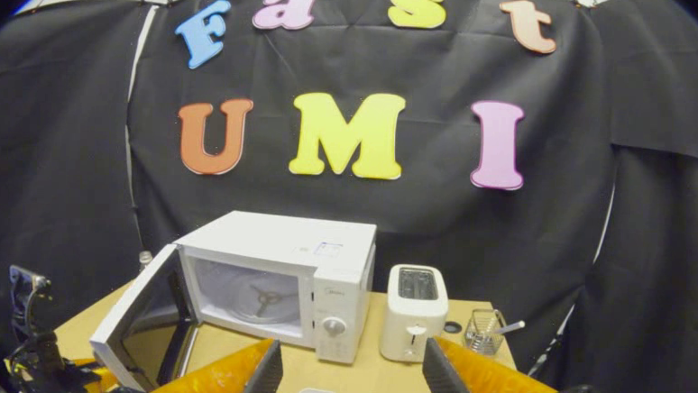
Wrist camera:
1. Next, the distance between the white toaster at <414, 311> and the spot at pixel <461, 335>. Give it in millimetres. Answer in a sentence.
The real-world distance between the white toaster at <414, 311> and the spot at pixel <461, 335> is approximately 228 mm.
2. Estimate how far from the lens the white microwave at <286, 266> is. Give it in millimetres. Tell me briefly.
The white microwave at <286, 266> sits 491 mm from the camera.
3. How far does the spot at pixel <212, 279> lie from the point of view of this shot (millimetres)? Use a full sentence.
The camera's distance to the spot at pixel <212, 279> comes out to 632 mm.
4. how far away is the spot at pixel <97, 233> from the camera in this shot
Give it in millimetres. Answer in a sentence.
Judging by eye, the spot at pixel <97, 233> is 817 mm from the camera.
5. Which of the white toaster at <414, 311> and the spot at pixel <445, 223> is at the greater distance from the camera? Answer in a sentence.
Of the white toaster at <414, 311> and the spot at pixel <445, 223>, the one sitting further away is the spot at pixel <445, 223>.
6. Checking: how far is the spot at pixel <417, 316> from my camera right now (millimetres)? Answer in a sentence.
In camera coordinates, the spot at pixel <417, 316> has a depth of 484 mm.
